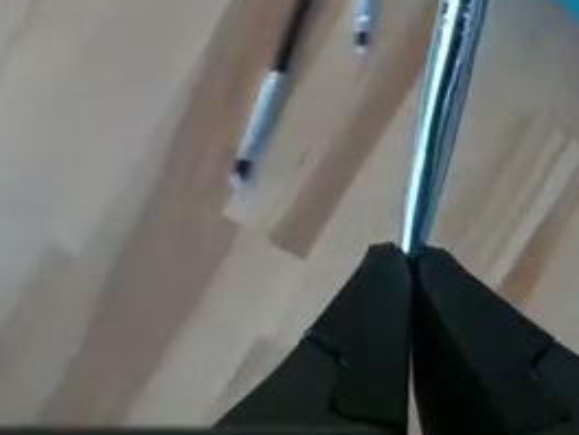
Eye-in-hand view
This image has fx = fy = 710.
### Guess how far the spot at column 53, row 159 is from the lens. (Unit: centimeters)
30.9cm.

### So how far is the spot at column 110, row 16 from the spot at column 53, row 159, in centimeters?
6.5cm.

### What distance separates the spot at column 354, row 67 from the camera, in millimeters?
309mm.

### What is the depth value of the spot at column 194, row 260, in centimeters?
32.4cm.

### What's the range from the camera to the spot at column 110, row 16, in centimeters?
29.7cm.

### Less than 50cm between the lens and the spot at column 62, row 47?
Yes.

